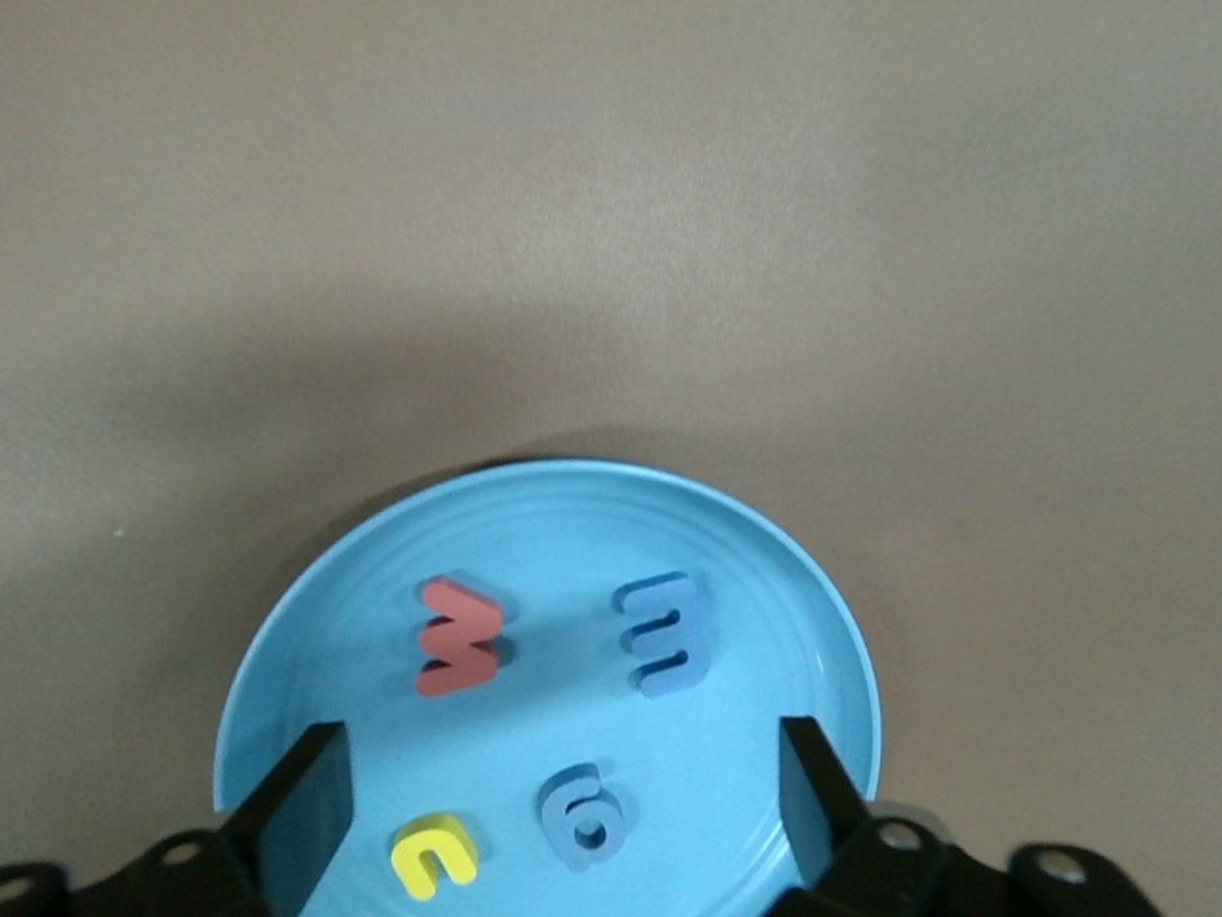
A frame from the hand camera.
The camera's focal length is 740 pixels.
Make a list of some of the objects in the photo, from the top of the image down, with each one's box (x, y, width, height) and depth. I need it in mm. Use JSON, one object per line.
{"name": "blue plate", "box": [214, 460, 666, 457], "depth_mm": 245}
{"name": "blue foam number", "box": [615, 571, 95, 126], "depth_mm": 235}
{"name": "red foam number", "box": [416, 577, 88, 120], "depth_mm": 222}
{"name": "blue foam number", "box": [540, 762, 86, 111], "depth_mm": 242}
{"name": "yellow foam letter", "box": [391, 814, 88, 88], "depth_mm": 231}

